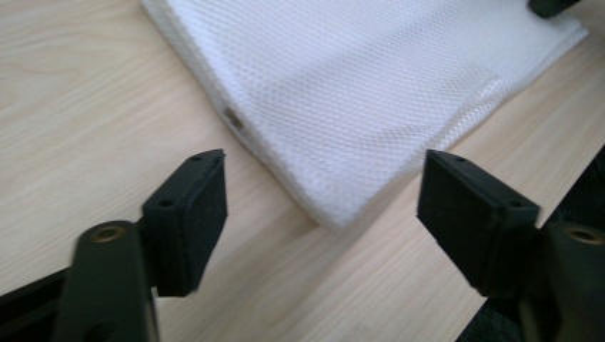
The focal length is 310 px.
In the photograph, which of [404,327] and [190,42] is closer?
[404,327]

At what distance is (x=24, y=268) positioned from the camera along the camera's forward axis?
0.130 metres

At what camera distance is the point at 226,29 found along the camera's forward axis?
191 millimetres

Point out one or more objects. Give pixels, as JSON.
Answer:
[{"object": "white mesh cloth", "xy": [357, 86]}]

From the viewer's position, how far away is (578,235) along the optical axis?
0.067 meters

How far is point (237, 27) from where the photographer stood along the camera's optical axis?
0.193 metres

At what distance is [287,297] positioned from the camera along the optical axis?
0.151 meters

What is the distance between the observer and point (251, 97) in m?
0.179

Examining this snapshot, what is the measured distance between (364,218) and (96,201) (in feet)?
0.443

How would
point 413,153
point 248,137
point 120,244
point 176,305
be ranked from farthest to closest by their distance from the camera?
point 413,153, point 248,137, point 176,305, point 120,244

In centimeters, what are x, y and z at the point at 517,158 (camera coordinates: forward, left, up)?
(21.0, -14.6, 0.8)

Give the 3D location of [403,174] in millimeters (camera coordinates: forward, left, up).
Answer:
(186, -60, -2)

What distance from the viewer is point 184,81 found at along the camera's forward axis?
0.572 feet

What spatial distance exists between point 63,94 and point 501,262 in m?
0.199

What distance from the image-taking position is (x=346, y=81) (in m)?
0.198

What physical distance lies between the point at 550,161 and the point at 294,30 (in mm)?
199

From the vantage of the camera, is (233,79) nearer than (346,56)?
Yes

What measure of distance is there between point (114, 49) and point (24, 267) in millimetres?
117
